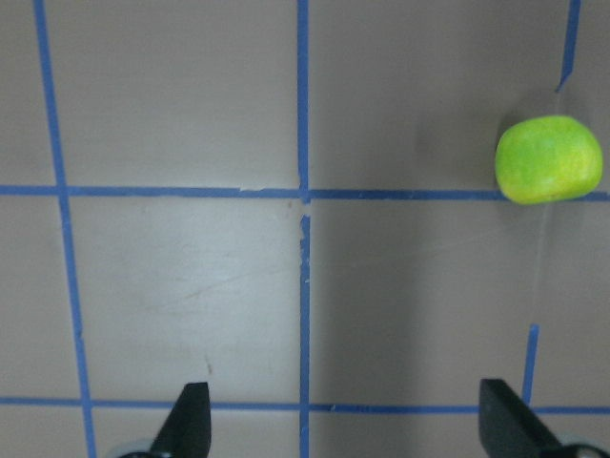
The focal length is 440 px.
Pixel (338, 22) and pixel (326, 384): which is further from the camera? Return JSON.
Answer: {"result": "pixel (326, 384)"}
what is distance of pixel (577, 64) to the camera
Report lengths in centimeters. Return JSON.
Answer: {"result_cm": 40.7}
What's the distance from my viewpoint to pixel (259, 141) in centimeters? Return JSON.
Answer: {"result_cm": 42.5}
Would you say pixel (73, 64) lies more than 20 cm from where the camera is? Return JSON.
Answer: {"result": true}
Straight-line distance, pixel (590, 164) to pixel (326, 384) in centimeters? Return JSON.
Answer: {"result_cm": 32.6}
